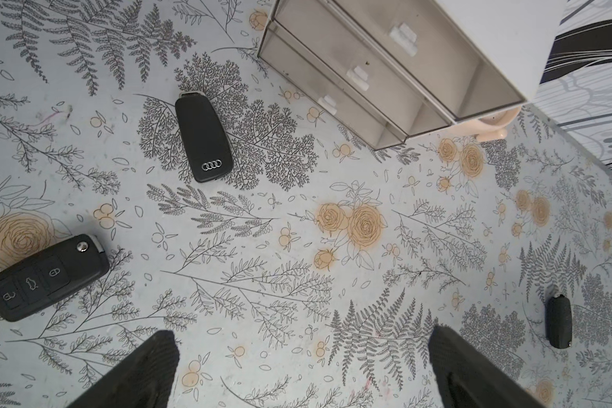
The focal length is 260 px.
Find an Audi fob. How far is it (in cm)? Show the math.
Pixel: (204, 138)
Edges: (182, 141), (224, 128)
Apparent span = √((224 - 182)² + (141 - 128)²) = 44 px
Actual span ≈ 3.4 cm
Distance = focal length · actual span / apparent span = 260 · 3.4 / 44 = 20.1 cm
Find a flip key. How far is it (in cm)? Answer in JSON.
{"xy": [46, 277], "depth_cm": 17.7}
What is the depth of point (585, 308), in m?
0.407
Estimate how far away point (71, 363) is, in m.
0.195
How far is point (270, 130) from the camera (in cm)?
24.8
